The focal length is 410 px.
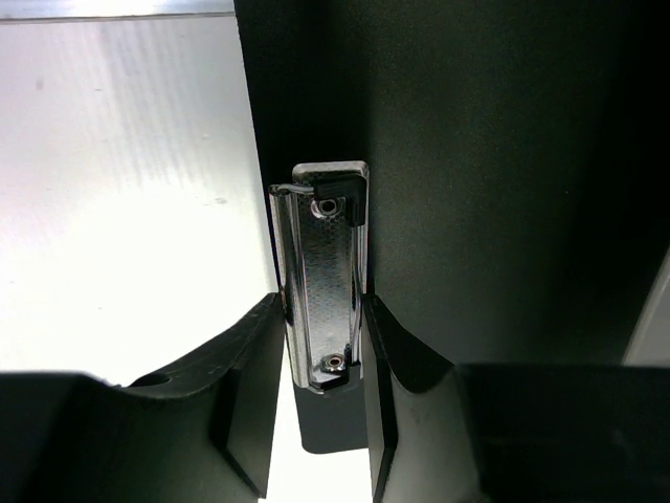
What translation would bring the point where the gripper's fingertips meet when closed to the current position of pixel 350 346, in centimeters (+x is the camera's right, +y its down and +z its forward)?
(1.1, 1.9, 1.1)

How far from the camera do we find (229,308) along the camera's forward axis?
241 millimetres

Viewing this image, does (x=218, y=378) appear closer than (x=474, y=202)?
Yes

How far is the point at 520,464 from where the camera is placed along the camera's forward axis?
0.030m

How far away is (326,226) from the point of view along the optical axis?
125mm

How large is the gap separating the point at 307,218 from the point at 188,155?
0.336 ft

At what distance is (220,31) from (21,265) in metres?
0.155

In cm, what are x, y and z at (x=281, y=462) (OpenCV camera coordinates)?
(-4.5, 16.1, 31.8)

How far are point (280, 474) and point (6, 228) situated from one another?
0.255 m

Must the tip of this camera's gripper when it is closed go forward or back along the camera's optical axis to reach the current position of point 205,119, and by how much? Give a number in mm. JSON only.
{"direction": "forward", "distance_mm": 39}

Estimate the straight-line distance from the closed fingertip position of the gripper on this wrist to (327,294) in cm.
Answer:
0.8

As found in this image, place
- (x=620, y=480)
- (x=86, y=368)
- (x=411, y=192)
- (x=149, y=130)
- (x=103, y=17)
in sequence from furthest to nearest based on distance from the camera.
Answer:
(x=86, y=368)
(x=149, y=130)
(x=103, y=17)
(x=411, y=192)
(x=620, y=480)

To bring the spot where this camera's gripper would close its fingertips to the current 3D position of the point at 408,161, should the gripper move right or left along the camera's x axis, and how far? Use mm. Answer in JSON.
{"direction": "right", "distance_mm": 27}

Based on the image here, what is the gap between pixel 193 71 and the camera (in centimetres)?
17.8

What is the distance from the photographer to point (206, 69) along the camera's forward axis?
178 mm

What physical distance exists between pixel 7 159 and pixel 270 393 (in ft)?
0.555

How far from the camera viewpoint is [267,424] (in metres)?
0.108

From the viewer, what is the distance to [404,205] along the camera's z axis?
131 mm

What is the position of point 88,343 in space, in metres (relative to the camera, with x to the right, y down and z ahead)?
(-0.146, 0.050, 0.237)

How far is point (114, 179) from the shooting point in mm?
195

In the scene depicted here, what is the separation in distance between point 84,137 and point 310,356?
0.465 ft

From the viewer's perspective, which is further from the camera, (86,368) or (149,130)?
(86,368)

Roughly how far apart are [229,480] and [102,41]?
0.177 m

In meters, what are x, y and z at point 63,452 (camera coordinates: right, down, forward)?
(-0.024, 0.017, 0.035)

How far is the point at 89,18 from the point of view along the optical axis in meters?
0.163

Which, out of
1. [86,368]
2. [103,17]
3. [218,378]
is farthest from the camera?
[86,368]

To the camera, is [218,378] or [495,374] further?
[218,378]
